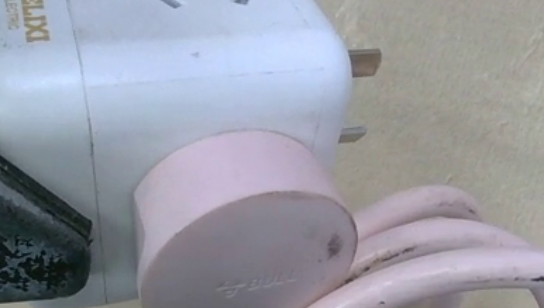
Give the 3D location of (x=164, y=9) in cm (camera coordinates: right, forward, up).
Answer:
(-1.7, 9.9, 2.3)

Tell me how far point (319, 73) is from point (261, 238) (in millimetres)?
27

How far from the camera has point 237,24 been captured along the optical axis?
98 mm

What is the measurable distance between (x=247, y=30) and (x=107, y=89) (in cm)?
2.4

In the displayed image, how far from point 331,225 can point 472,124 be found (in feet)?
0.42

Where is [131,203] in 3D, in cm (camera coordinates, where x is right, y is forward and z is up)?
(-2.2, 9.7, -0.8)

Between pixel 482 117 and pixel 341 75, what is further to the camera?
pixel 482 117

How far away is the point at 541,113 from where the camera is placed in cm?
20.1

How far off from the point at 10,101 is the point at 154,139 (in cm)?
2.0

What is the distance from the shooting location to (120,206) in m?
0.10

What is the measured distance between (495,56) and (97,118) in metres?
0.16

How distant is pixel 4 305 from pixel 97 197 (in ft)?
0.56

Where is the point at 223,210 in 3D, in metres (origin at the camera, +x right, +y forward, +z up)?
(-0.007, 0.086, -0.008)

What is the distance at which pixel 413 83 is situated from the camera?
0.699ft

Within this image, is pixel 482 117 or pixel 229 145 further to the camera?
pixel 482 117

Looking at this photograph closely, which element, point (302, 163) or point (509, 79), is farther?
point (509, 79)

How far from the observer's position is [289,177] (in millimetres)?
90

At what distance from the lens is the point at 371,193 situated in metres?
0.21

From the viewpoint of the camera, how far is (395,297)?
0.323 feet

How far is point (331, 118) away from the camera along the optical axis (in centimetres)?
10.0

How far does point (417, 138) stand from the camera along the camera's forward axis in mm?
209
